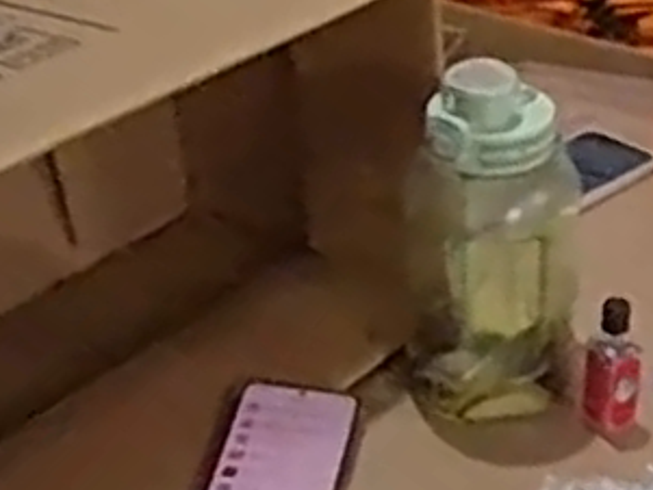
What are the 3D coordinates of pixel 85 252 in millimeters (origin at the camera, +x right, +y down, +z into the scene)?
(-182, 7, 1051)

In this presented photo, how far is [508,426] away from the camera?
85.1 cm

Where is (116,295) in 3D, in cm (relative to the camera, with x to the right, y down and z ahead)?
(-15.9, 3.9, 104.3)

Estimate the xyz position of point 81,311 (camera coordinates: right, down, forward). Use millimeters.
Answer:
(-184, 51, 1040)

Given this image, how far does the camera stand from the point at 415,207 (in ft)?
3.097

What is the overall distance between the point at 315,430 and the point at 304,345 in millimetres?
147

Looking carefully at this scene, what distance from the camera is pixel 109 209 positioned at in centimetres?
104.0

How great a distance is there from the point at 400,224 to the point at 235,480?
9.91 inches

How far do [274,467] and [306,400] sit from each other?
0.065 m

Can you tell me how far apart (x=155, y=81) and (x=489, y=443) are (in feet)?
1.037

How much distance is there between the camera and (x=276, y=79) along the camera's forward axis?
1.019 metres

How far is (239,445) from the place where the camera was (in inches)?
32.05

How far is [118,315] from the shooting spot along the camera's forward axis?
1030 millimetres

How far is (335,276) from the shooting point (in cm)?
97.9

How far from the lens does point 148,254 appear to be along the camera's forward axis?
1.057 metres

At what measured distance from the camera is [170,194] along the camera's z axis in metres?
1.067

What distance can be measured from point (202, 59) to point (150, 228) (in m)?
0.361
